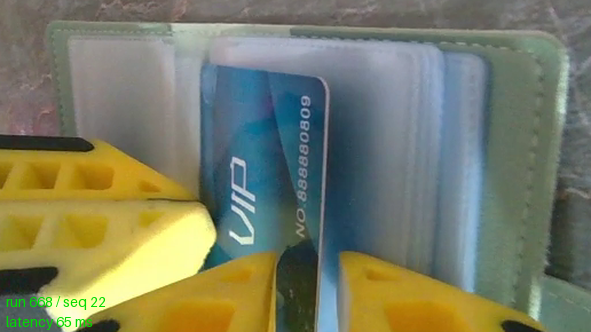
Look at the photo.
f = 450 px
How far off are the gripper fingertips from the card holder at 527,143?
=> 5.0 centimeters
